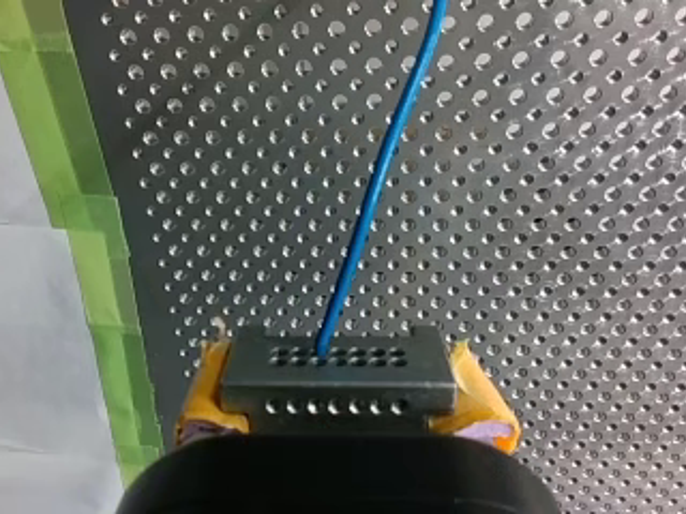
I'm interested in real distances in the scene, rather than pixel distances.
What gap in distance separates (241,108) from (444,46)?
12.3cm

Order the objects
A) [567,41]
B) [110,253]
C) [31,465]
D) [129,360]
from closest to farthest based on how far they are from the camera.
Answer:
[567,41]
[110,253]
[129,360]
[31,465]

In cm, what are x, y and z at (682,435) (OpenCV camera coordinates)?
(25.3, 13.3, 48.5)

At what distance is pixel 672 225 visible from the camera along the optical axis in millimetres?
402

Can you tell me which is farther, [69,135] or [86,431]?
[86,431]

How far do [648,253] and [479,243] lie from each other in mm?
104

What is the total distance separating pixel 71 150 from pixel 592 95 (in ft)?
1.034

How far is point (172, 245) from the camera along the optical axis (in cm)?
43.9

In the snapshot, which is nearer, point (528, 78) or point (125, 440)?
point (528, 78)

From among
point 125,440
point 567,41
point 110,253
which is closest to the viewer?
point 567,41

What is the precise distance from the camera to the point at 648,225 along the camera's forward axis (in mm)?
402

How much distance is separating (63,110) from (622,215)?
0.348 metres

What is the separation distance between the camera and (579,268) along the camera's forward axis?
1.376 ft

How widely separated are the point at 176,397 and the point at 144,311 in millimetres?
84

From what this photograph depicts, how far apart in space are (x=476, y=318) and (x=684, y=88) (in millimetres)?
185

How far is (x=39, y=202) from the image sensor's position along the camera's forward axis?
432 millimetres

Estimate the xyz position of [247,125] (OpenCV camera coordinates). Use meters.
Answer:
(-0.058, -0.079, 0.390)

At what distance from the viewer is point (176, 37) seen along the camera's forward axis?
1.208 ft

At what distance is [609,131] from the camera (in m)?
0.373

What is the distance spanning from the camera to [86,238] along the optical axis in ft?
1.452

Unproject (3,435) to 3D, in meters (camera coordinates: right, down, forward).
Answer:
(-0.306, 0.161, 0.573)

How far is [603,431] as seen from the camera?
487 millimetres
